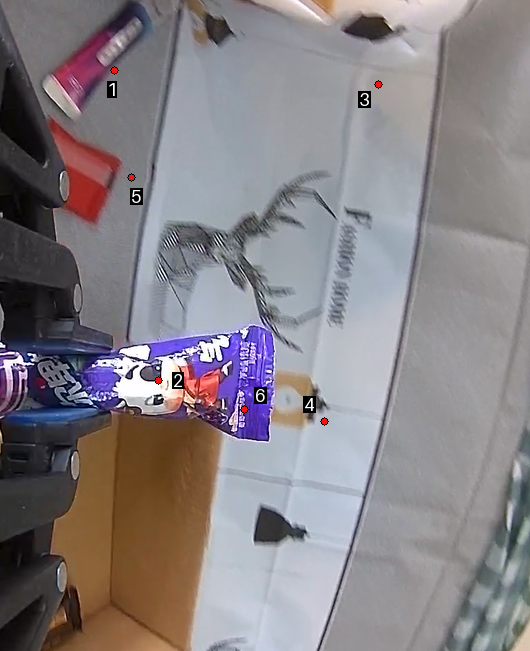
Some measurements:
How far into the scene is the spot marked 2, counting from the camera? 14.4 centimetres
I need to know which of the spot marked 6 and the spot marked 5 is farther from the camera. the spot marked 5
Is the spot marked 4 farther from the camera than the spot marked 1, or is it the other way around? the spot marked 4
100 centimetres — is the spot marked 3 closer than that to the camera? yes
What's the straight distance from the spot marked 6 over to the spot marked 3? 47.4 centimetres
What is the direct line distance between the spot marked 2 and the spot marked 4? 44.8 centimetres
